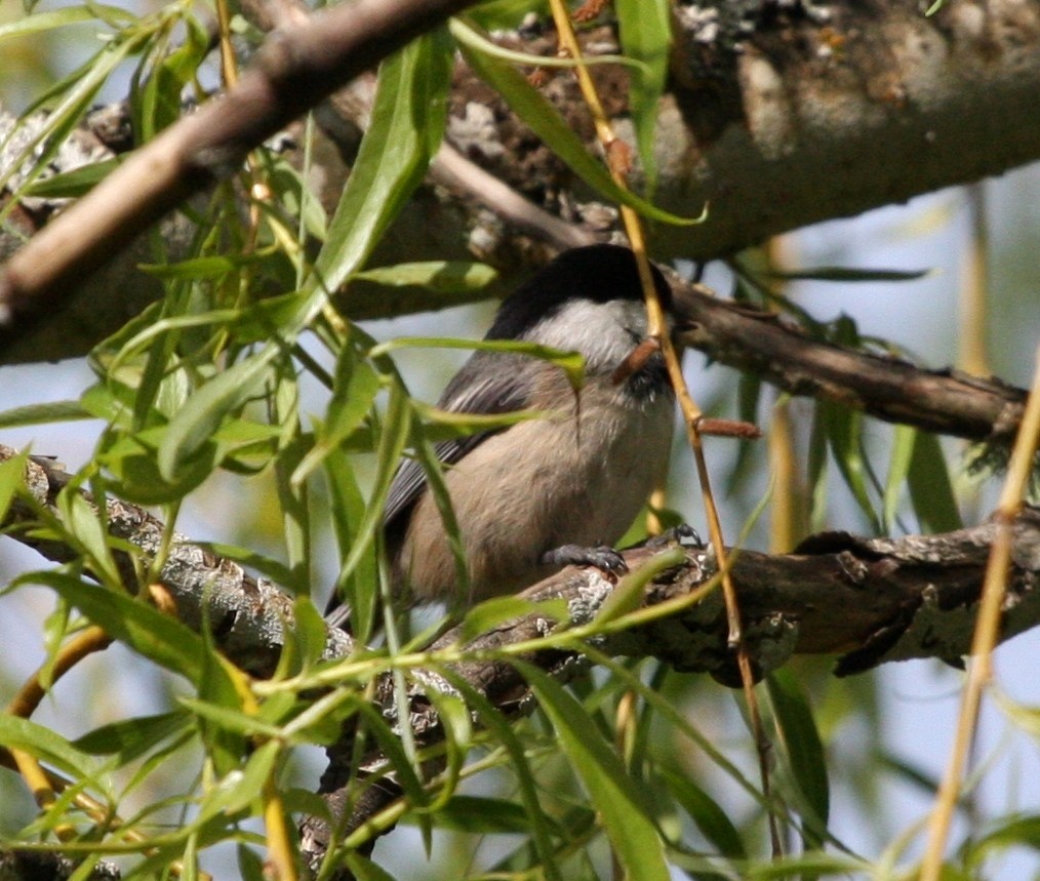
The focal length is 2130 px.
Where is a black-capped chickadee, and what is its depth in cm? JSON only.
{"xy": [546, 456], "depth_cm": 38.5}
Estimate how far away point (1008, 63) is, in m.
0.377
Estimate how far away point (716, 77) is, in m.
0.375
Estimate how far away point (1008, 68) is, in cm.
37.7
